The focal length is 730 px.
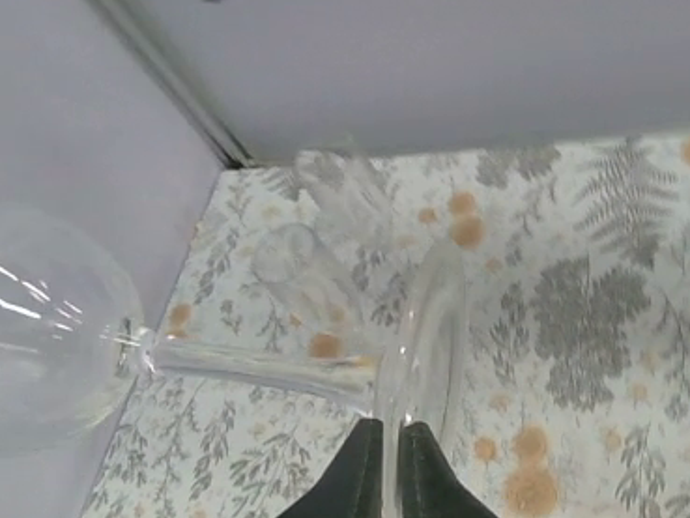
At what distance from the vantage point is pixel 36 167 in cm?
75.8

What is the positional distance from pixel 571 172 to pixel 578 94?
9.9 cm

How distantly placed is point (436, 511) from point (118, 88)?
0.836 m

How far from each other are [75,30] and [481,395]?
0.564m

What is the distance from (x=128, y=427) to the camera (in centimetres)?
79.9

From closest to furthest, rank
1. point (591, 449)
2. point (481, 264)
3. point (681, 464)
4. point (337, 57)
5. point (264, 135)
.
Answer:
1. point (681, 464)
2. point (591, 449)
3. point (481, 264)
4. point (337, 57)
5. point (264, 135)

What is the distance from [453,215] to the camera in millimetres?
763

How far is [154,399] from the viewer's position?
2.643ft

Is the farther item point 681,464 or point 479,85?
point 479,85

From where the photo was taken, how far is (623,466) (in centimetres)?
54.1

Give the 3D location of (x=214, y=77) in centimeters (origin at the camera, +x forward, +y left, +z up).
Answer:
(91.8, 15.5, 21.4)

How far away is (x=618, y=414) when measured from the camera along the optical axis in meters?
0.567

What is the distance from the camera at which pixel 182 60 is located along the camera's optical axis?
90.5cm

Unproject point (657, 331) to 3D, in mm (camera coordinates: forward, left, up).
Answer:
(592, -264, -61)

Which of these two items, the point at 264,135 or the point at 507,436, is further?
the point at 264,135

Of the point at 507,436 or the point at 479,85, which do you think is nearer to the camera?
the point at 507,436

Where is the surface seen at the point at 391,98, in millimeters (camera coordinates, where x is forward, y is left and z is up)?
(861, -55, 183)

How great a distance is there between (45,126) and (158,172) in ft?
0.509

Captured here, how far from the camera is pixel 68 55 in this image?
80.2 cm

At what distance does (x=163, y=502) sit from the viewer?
72.0cm

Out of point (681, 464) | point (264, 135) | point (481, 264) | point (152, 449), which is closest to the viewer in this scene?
point (681, 464)

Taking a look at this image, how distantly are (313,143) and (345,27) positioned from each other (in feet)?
0.670

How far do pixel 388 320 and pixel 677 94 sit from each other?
1.201 ft
